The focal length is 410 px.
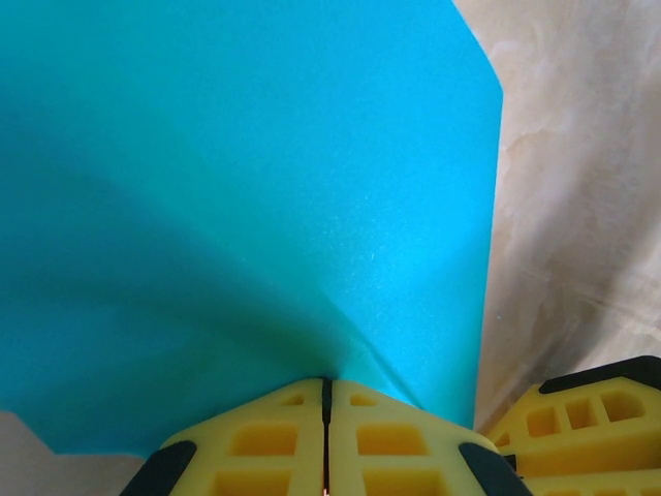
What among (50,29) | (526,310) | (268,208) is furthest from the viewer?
(526,310)

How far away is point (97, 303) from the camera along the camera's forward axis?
0.205 feet

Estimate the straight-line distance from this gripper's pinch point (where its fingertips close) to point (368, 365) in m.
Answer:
0.013

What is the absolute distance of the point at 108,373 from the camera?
0.066 meters

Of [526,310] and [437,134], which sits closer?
[437,134]

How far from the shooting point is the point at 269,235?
0.075m

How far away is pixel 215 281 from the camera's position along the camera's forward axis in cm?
7.2

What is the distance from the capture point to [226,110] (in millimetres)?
65

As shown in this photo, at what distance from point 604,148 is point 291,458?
139mm

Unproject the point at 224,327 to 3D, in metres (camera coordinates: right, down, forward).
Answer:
(-0.018, 0.014, 0.076)

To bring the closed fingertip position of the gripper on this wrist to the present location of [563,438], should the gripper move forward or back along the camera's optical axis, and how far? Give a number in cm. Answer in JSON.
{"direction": "forward", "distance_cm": 3.0}

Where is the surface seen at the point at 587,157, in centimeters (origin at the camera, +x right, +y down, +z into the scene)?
(8.5, -3.0, 12.9)

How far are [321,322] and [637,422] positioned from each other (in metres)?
0.101

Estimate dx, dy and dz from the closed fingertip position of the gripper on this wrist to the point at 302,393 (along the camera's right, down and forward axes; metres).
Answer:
(-0.005, -0.006, -0.011)

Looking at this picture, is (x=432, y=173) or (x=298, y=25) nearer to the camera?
(x=298, y=25)

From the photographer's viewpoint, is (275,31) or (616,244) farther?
(616,244)

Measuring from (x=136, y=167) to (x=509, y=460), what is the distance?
13.8 cm

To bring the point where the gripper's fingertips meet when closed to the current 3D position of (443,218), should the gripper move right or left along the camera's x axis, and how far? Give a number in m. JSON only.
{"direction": "right", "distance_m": 0.029}

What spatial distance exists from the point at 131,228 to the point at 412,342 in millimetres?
74

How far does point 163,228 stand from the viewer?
6.5 centimetres

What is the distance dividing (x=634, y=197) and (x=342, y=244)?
5.54 inches

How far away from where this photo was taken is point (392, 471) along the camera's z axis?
0.058 metres

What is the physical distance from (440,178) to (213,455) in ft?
0.242

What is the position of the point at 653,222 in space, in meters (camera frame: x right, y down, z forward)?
(0.145, -0.013, 0.177)

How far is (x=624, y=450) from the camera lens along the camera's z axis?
0.116m

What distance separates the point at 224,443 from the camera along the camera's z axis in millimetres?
64

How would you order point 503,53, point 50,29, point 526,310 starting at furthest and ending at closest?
point 526,310 → point 503,53 → point 50,29
